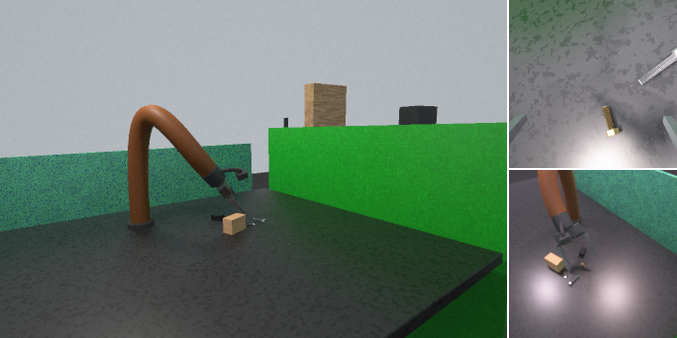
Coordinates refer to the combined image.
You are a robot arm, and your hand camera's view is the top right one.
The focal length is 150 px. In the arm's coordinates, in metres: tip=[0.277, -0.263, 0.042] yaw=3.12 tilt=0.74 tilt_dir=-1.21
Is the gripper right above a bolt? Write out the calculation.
Bolt: at (609, 122)
Where the gripper would land if lowered straight down: (615, 118)
Error right in the picture ≈ -0.003 m
Error up in the picture ≈ -0.004 m
Picture right, in the arm's axes = (cos(yaw), sin(yaw)) = (cos(3.12), sin(3.12)) = (-1.000, 0.022)
Picture up, in the arm's axes = (-sin(yaw), cos(yaw)) = (-0.022, -1.000)
Move = error right · picture right + error up · picture up = -0.003 · (-1.000, 0.022) + (-0.004) · (-0.022, -1.000) = (0.003, 0.004) m
Target = tip + move = (0.277, -0.263) + (0.003, 0.004) = (0.280, -0.259) m
Distance to move = √(0.003² + 0.004²) = 0.005 m
Lined up (within 0.02 m)? 0.005 < 0.02, so yes
